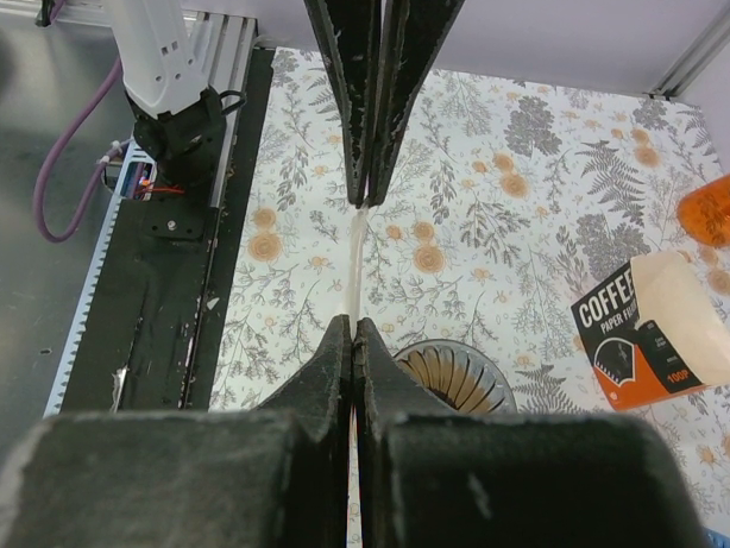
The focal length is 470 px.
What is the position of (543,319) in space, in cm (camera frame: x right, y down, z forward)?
(21.8, 5.5, 56.9)

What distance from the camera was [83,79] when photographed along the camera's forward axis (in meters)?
0.636

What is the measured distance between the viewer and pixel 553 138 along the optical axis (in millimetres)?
705

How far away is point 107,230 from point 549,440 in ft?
1.976

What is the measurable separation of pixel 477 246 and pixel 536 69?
415mm

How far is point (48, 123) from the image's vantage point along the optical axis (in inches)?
23.45

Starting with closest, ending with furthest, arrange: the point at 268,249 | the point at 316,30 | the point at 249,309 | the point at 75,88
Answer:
1. the point at 316,30
2. the point at 249,309
3. the point at 268,249
4. the point at 75,88

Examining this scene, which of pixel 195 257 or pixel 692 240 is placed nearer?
pixel 195 257

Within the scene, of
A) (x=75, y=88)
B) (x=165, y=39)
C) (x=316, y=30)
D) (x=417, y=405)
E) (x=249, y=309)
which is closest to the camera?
(x=417, y=405)

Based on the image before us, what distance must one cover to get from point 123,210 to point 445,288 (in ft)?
1.309

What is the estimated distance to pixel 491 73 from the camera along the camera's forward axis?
822mm

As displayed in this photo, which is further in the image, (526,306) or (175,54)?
(526,306)

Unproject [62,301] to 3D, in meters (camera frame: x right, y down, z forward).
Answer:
(-0.328, 0.030, 0.497)

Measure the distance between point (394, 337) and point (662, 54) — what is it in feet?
2.250

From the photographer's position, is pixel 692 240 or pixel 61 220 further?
pixel 692 240

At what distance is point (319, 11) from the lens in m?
0.108

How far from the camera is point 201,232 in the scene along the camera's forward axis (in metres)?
0.547

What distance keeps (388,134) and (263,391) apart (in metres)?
0.408

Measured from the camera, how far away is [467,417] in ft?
0.112

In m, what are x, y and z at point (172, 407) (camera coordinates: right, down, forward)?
(-0.194, 0.135, 0.467)

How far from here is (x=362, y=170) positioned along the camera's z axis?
140mm

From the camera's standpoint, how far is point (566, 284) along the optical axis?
59.5 cm
